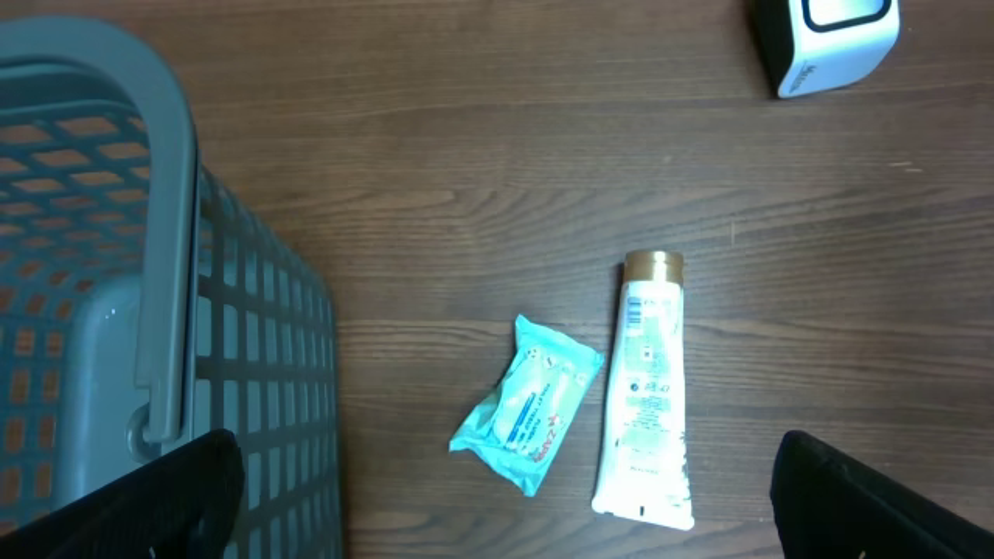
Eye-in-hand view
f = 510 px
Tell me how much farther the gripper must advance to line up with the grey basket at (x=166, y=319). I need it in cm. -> 7.7
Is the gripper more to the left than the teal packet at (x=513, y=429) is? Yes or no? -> yes
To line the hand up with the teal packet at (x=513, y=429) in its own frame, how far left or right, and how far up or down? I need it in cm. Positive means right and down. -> 1.1, 20.9
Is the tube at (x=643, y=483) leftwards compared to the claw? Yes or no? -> no
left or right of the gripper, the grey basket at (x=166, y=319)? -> left
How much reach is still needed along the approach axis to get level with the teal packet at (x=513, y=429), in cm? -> 23.6
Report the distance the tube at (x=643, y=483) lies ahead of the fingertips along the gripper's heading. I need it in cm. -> 20.6
